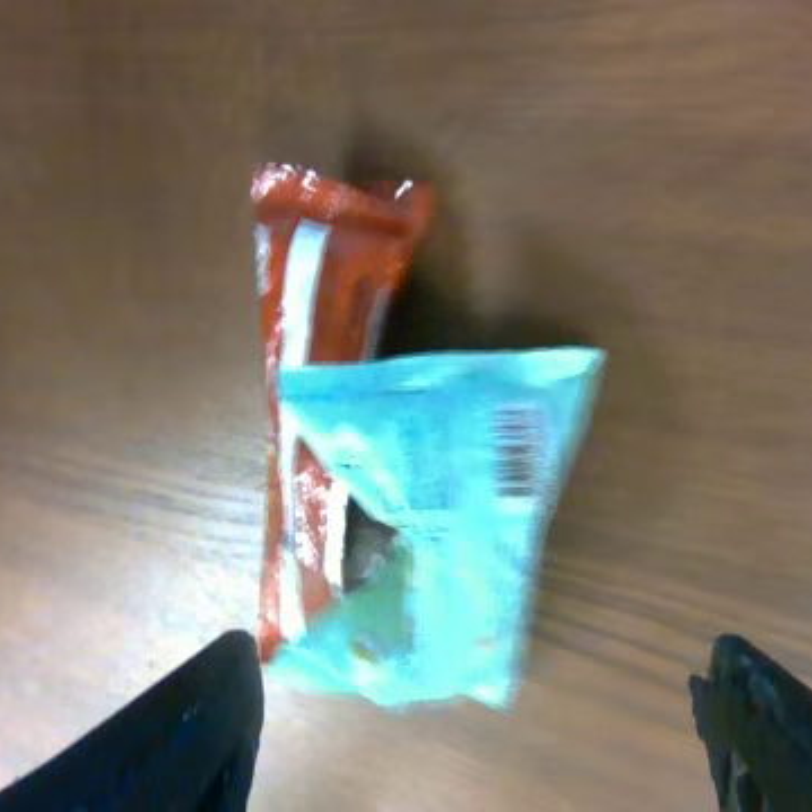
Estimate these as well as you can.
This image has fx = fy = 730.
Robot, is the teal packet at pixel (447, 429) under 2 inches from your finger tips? no
